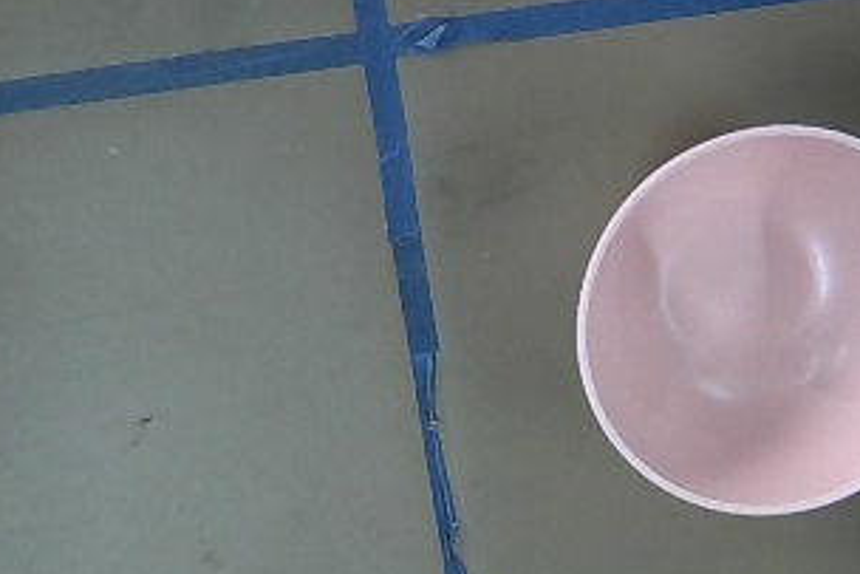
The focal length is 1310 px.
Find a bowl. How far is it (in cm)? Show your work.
Location: (776, 306)
Edges: (775, 125), (775, 513)
Size in the image = 513 − 125 = 388 px
Physical size ≈ 11.8 cm
Depth = focal length × physical size / size in the image = 1310 × 11.8 / 388 = 39.8 cm
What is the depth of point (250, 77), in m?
0.40
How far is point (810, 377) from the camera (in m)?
0.44
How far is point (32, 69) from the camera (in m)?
0.39
